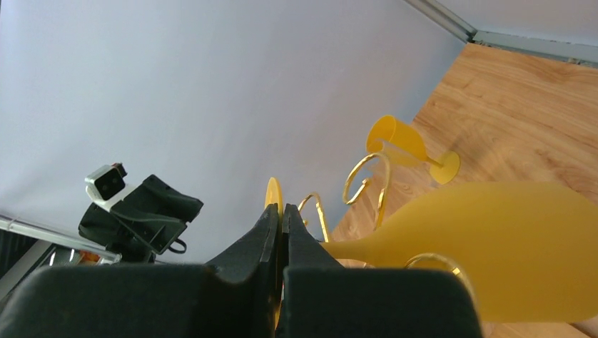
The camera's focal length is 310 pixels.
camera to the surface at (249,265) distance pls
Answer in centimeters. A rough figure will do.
Approximately 7 cm.
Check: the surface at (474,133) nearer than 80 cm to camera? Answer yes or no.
Yes.
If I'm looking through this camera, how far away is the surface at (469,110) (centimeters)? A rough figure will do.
Approximately 62 cm.
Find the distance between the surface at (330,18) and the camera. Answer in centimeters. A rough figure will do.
Approximately 70 cm.
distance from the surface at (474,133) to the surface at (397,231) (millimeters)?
Approximately 517 mm.
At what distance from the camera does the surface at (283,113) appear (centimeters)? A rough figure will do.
Approximately 80 cm.
